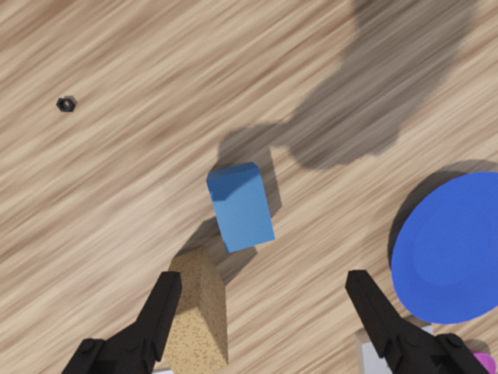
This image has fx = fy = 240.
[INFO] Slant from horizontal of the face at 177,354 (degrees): 0
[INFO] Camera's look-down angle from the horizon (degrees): 76
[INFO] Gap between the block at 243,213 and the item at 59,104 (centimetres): 11
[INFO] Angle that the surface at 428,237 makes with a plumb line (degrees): 90
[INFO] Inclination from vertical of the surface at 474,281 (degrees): 63
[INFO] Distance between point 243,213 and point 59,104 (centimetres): 16
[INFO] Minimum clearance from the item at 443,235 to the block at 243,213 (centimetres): 12
